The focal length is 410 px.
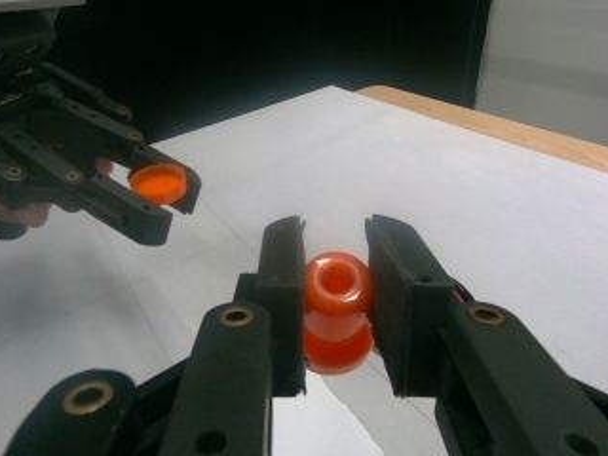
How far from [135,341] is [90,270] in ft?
0.31

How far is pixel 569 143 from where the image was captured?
0.46 meters

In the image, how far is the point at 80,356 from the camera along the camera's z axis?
25.6 cm

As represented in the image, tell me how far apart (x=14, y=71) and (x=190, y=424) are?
0.708 ft

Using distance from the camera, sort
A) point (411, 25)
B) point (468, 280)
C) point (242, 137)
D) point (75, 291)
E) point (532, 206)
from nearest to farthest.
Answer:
point (468, 280) → point (75, 291) → point (532, 206) → point (242, 137) → point (411, 25)

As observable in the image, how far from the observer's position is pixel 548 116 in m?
1.55

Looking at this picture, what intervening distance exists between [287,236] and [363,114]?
464 mm

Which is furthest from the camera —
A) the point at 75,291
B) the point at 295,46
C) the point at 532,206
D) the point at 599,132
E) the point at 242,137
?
the point at 599,132

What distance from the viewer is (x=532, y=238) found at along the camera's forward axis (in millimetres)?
308

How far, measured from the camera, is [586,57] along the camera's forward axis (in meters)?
1.38

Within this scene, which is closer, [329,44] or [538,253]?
[538,253]

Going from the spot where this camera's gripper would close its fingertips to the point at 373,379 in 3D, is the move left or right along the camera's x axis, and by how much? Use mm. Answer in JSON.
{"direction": "right", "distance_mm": 30}

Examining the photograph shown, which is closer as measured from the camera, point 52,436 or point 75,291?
point 52,436

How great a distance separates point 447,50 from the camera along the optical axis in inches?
54.63

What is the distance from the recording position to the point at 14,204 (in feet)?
0.59

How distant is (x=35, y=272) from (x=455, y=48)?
4.826 ft

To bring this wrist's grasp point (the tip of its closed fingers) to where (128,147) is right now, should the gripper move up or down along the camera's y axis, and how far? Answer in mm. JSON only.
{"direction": "up", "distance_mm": 50}

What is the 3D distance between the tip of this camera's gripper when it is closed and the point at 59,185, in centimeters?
13.7

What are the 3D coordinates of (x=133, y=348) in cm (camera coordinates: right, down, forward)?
(-10.7, 7.6, 25.7)

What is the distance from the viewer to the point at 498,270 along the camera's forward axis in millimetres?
283

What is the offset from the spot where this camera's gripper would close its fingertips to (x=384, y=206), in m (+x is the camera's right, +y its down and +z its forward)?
(0.062, -0.025, 0.247)

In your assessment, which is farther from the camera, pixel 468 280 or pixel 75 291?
pixel 75 291

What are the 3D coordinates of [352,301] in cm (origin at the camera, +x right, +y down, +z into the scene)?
(1.1, 1.6, 9.2)

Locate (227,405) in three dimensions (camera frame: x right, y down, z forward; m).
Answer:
(-0.010, 0.022, 0.051)

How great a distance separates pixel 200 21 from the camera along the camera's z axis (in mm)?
756

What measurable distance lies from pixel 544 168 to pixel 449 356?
0.38m

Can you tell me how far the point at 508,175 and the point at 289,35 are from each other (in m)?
0.69
